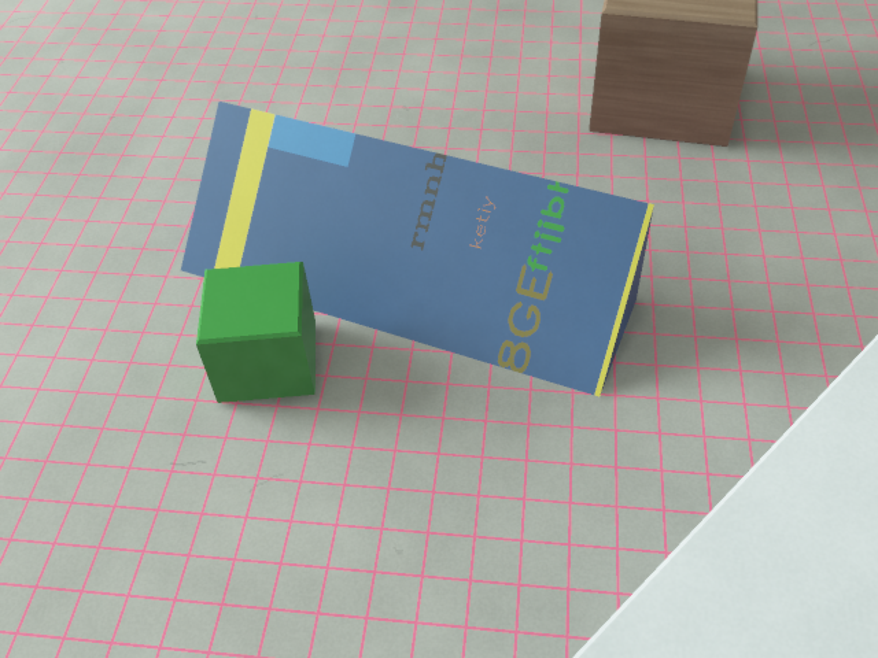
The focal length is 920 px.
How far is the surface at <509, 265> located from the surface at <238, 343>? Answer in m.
~0.077 metres
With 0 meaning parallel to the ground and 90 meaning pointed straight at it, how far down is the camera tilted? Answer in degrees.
~49 deg
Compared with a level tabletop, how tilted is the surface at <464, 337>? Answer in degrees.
~45 deg
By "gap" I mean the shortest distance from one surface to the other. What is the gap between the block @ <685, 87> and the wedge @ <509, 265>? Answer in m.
~0.072 metres
